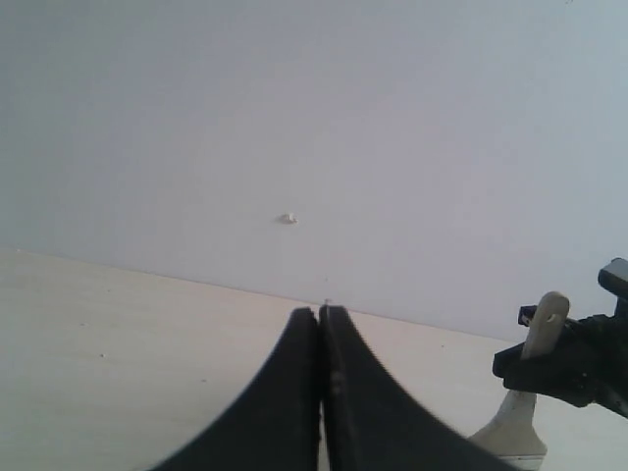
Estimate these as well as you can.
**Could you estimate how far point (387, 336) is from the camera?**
73.5 cm

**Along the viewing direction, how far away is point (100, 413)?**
41.8 cm

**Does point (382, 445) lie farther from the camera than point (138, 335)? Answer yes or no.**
No

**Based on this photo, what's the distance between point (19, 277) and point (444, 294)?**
61.5 cm

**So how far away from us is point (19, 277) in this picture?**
58.8 cm

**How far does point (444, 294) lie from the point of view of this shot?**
80.6 cm

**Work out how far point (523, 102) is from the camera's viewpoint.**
71.8 cm

